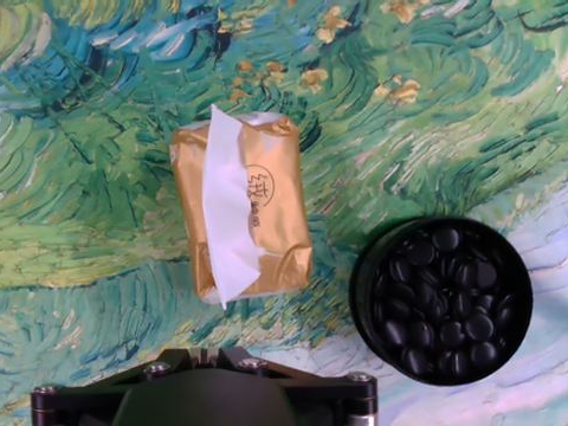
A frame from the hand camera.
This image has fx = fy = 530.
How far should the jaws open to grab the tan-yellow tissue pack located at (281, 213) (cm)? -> 8.9 cm
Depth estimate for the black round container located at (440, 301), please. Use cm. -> 40.5 cm
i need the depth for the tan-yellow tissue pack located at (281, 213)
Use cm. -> 39.2 cm
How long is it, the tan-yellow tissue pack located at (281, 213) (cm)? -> 13.4 cm
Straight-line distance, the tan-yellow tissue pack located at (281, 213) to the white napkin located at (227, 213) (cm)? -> 5.3 cm
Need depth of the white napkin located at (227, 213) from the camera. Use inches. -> 14.1 in
